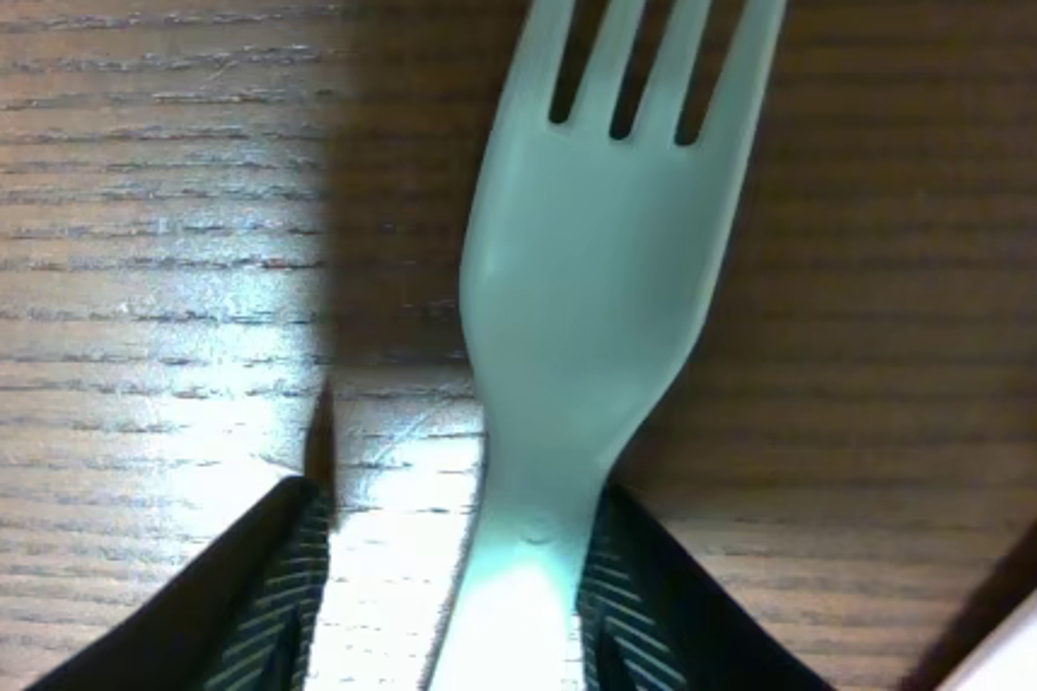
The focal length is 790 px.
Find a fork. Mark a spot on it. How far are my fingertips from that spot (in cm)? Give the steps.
Where the fingertips would meet: pixel (445, 540), depth ≈ 9.5 cm
Fork: pixel (603, 218), depth ≈ 8.1 cm
Ahead = object depth − fingertip depth = 8.1 − 9.5 = -1.4 cm
Right of the fingertips ≈ 1.6 cm
Down from the fingertips ≈ -3.8 cm
Total distance = √(ahead² + right² + down²) = √((-1.4)² + 1.6² + (-3.8)²) = 4.4 cm
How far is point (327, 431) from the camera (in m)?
0.10
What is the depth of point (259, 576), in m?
0.07
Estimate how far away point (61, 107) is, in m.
0.09
